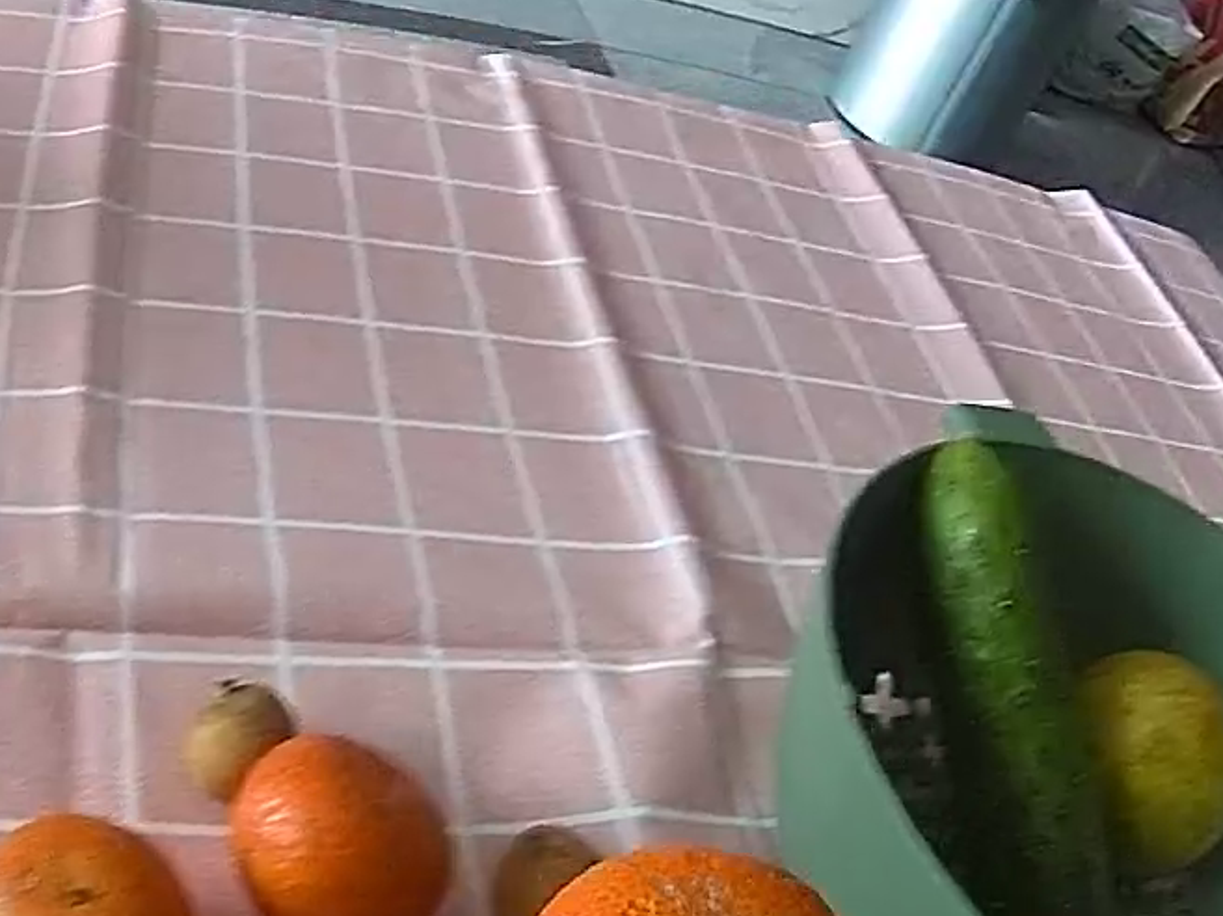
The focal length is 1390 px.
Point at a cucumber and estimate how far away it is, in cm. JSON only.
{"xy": [1019, 712], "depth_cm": 32.7}
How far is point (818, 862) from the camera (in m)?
0.291
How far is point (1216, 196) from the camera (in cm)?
215.0
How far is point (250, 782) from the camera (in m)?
0.265
